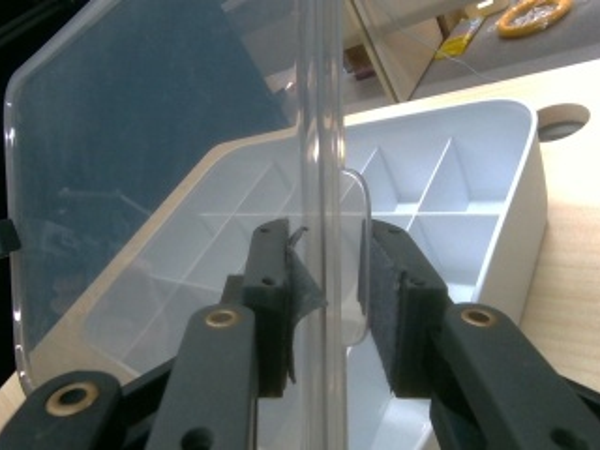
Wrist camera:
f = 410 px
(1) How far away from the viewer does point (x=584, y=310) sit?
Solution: It's about 22.1 centimetres away.
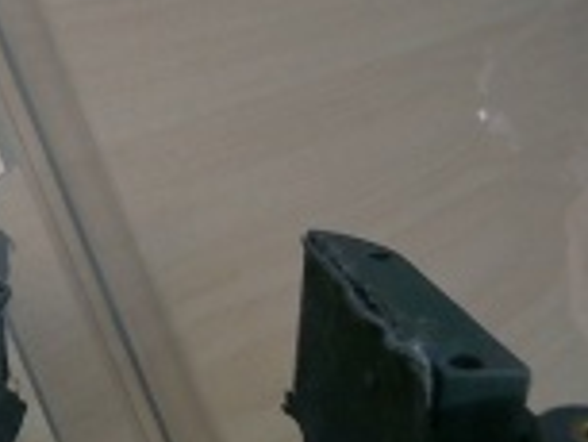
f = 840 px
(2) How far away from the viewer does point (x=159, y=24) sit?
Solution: It's about 15.8 centimetres away.
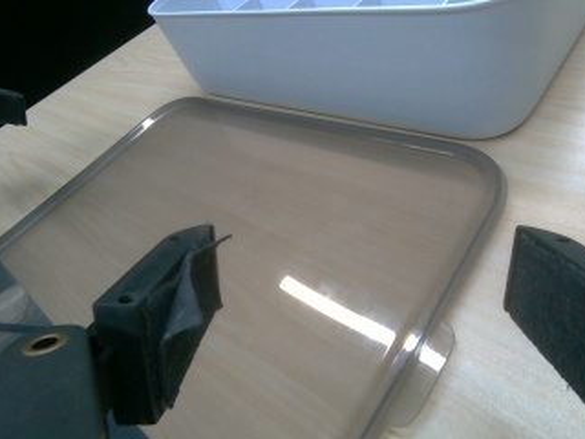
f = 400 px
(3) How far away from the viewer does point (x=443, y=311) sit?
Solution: It's about 16.3 centimetres away.
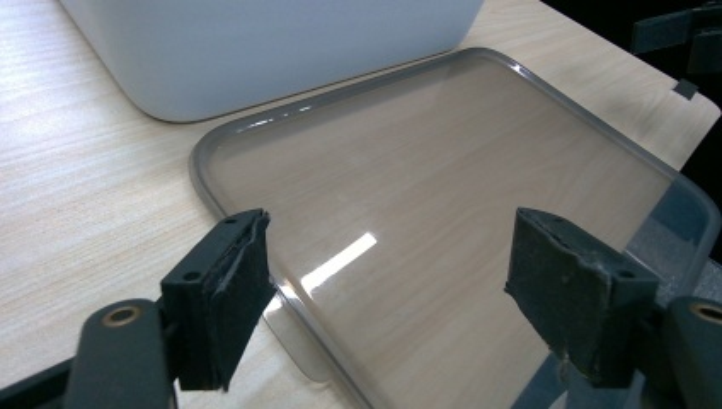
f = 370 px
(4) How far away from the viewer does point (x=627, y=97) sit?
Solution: It's about 38.4 centimetres away.
